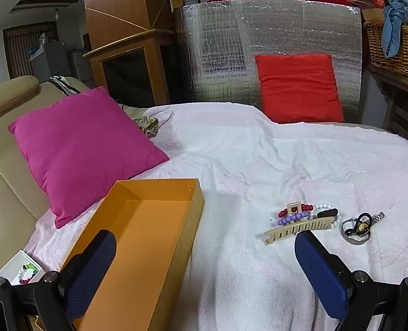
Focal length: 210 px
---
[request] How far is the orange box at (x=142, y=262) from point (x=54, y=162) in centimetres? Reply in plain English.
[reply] Somewhere around 33.8 cm.
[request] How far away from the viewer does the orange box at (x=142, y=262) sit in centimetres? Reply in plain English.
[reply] Maybe 32.7 cm.
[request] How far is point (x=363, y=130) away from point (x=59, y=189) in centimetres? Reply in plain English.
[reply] roughly 101.6 cm
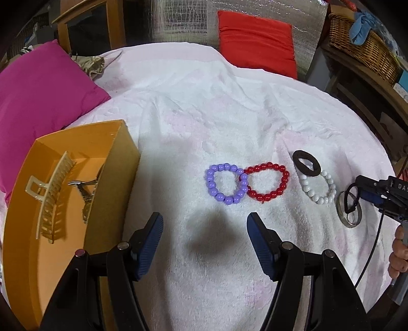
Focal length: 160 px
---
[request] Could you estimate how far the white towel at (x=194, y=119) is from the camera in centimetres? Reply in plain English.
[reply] That's 22.9 cm.
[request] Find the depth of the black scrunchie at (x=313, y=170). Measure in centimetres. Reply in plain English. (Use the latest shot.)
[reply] About 18.0 cm from the camera.
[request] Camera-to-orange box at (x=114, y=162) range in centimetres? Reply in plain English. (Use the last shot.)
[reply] The depth is 12.3 cm.
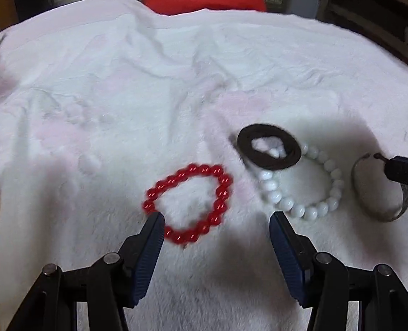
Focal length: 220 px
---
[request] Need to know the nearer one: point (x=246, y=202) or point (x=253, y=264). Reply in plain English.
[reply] That's point (x=253, y=264).
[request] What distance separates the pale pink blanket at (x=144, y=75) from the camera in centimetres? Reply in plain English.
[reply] Roughly 22.3 cm from the viewpoint.
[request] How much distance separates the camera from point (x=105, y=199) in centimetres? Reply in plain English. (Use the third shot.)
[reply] 14.4 cm, roughly.
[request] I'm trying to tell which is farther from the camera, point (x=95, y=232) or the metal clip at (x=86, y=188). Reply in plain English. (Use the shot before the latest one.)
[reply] That's the metal clip at (x=86, y=188).
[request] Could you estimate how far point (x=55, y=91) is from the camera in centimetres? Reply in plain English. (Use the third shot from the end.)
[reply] Approximately 73.5 cm.
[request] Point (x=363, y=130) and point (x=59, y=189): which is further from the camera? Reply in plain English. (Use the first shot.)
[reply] Point (x=363, y=130), it's more distant.
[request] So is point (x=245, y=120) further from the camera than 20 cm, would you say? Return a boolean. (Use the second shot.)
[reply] True
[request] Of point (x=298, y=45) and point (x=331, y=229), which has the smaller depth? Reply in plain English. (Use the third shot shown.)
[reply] Point (x=331, y=229), by the look of it.
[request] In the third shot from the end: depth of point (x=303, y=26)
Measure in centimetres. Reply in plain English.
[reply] Close to 80.9 cm.
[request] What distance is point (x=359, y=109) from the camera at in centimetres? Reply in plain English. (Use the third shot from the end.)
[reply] Close to 96.5 cm.
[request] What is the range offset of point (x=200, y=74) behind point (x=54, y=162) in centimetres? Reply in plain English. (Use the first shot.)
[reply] Depth difference is 67.5 cm.
